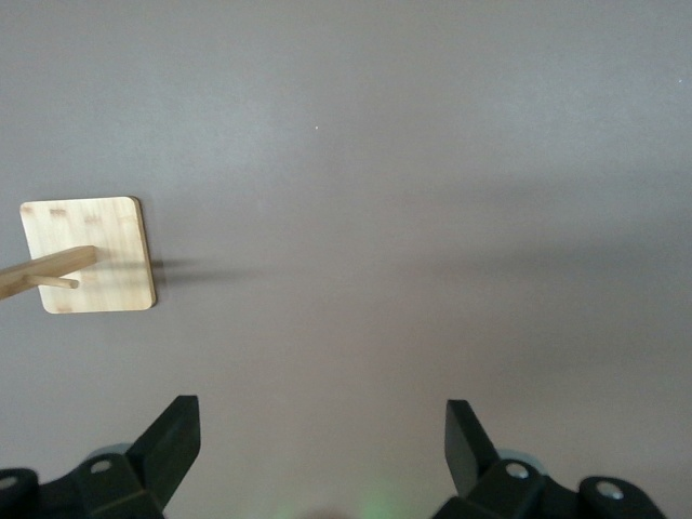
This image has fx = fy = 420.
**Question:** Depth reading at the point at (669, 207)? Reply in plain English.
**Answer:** It's 55.2 cm away.

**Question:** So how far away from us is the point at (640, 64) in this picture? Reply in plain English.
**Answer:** That's 51.2 cm.

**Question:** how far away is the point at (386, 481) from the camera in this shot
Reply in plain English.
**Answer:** Looks like 66.3 cm.

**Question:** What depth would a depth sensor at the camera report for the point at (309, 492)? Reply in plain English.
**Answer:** That's 67.1 cm.

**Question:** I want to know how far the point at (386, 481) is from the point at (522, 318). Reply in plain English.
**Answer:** roughly 33.5 cm

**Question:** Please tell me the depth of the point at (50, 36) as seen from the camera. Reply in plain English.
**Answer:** 51.7 cm.

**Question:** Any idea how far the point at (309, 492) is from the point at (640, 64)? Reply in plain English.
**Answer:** ~76.2 cm

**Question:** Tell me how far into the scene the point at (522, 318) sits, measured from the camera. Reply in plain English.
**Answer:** Around 59.3 cm.

